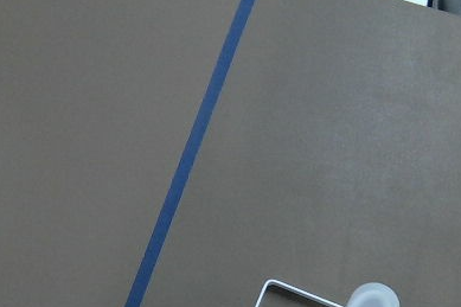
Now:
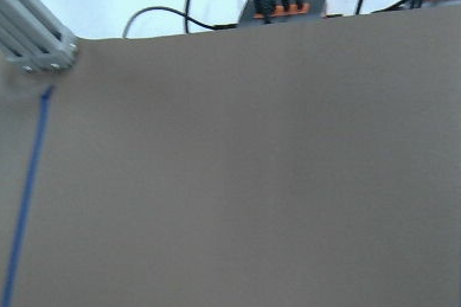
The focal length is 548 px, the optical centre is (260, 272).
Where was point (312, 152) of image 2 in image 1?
[44, 64]
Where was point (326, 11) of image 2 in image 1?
out of view
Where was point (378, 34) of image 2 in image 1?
out of view
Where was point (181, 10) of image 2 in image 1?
out of view
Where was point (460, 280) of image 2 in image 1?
[144, 242]
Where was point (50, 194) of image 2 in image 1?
out of view
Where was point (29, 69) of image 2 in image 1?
out of view
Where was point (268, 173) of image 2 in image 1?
out of view
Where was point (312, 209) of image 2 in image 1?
[25, 126]
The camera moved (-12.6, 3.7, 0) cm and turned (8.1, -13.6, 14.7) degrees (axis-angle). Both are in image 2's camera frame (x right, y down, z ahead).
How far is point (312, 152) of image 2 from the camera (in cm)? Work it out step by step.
Match in image 1: (44, 64)
Lens distortion: small
With the camera's turn undone = (44, 64) rotated by (-8.1, 13.6, -14.7) degrees = (157, 198)
Parallax in x = 157 - 312 = -155 px
Pixels from centre = 157 - 260 = -103 px
Depth = (focal length × move right - pixels from centre × move ahead) / parallax = (548 × (-12.6) - (-103) × 0) / (-155) = (-6904.8 - 0) / (-155) = -6904.8 / (-155) = 44.5 cm
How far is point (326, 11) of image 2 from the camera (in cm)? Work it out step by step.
Match in image 1: out of view, so can't triangulate
Depth ≈ 57.7 cm
